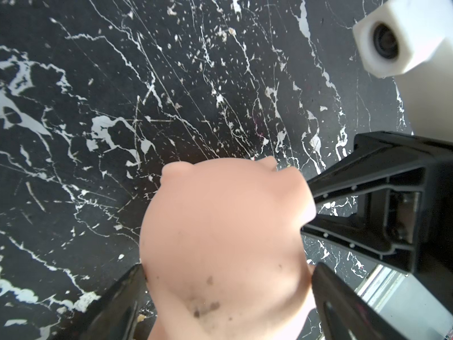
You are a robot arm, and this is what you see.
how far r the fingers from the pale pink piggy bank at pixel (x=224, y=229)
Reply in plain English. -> From the end effector fingertips to the pale pink piggy bank at pixel (x=224, y=229) it is 2.7 centimeters.
